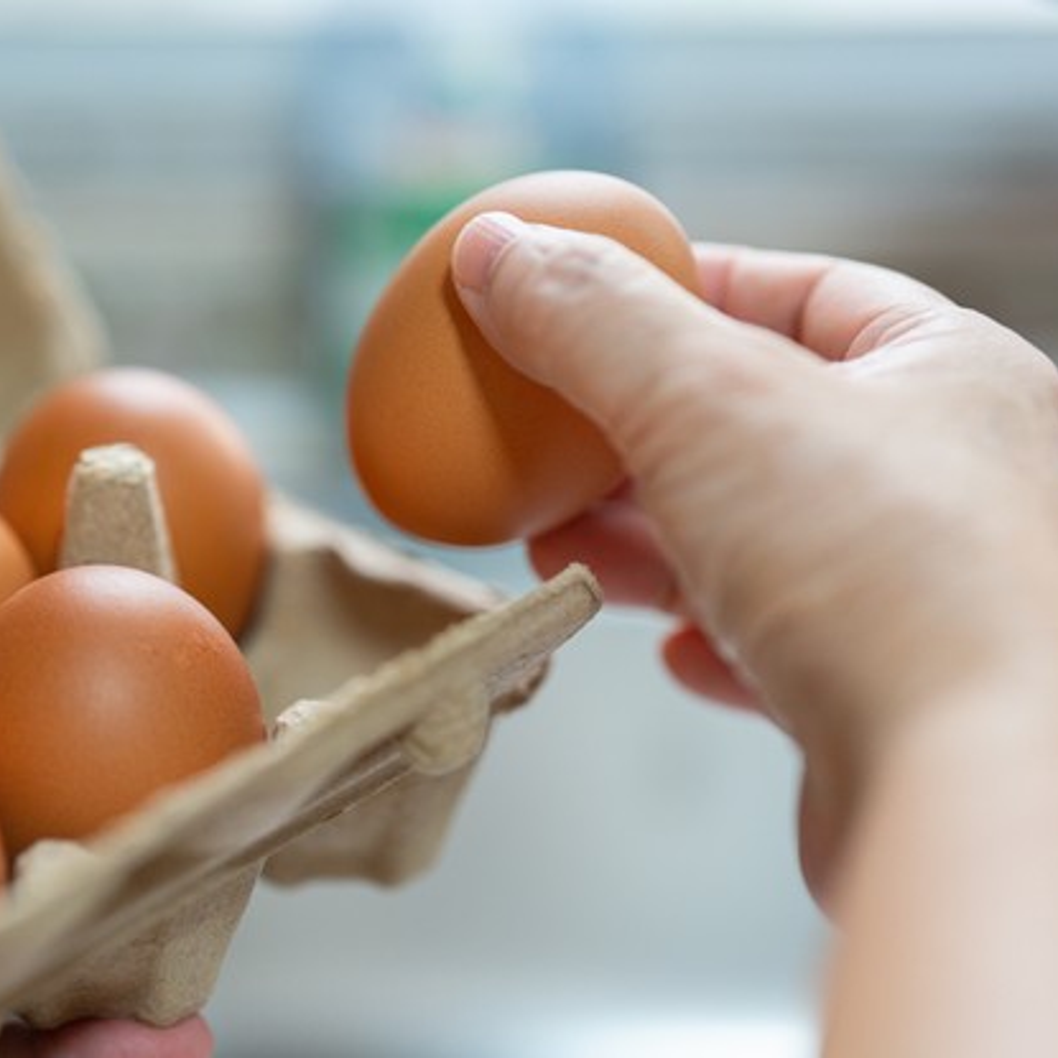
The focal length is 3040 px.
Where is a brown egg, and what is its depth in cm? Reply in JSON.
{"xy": [470, 396], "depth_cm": 41.4}
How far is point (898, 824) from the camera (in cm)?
34.3
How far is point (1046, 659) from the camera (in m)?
0.348
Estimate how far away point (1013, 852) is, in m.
0.336
